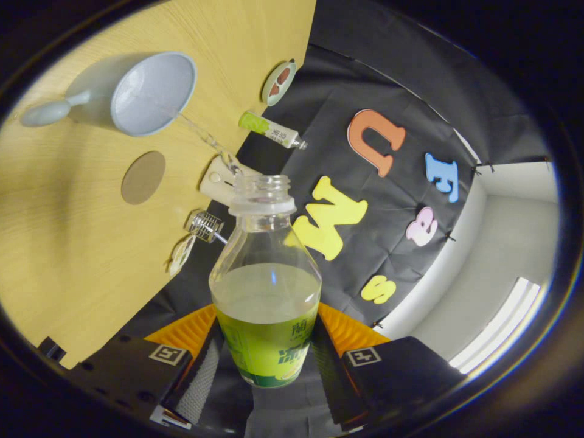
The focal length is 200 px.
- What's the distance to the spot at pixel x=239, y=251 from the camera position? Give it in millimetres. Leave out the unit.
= 86
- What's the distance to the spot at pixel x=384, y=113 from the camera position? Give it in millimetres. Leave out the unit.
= 734
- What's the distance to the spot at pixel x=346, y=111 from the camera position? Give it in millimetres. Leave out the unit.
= 712
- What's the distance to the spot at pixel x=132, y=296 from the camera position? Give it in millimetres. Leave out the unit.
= 405
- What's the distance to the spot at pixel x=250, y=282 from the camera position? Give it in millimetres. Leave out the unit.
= 80
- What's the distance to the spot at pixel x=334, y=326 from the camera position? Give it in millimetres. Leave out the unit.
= 92
